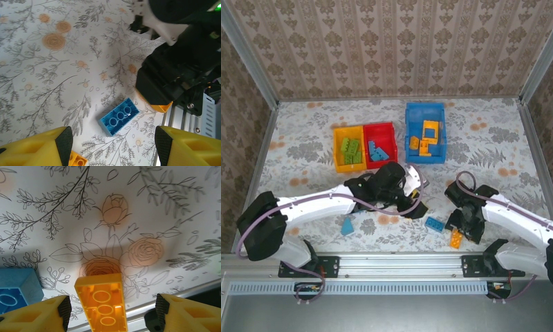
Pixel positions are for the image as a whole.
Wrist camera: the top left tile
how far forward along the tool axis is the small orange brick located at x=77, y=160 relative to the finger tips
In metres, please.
0.045 m.
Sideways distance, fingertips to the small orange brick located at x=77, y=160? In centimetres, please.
Left: 4.7 cm.
